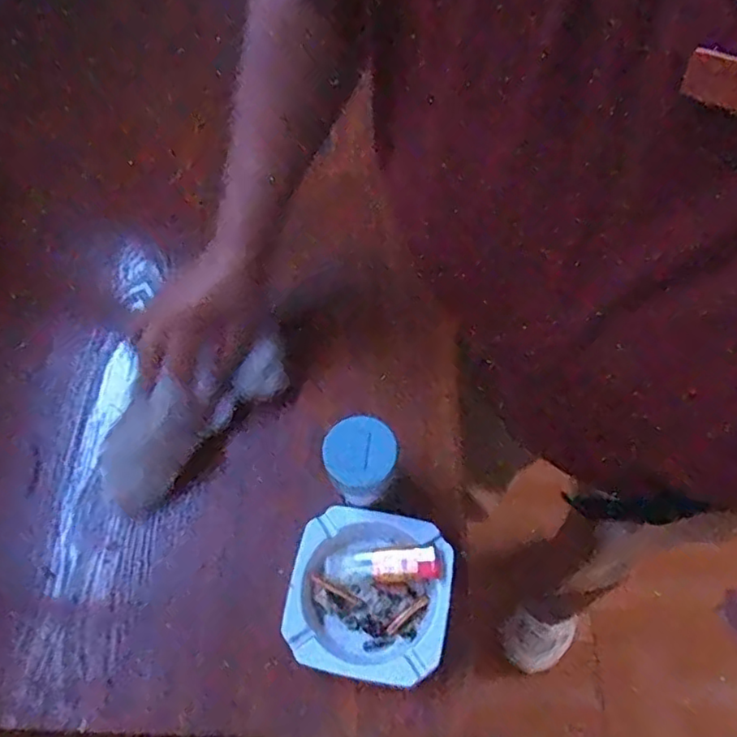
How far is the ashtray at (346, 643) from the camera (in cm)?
42.2
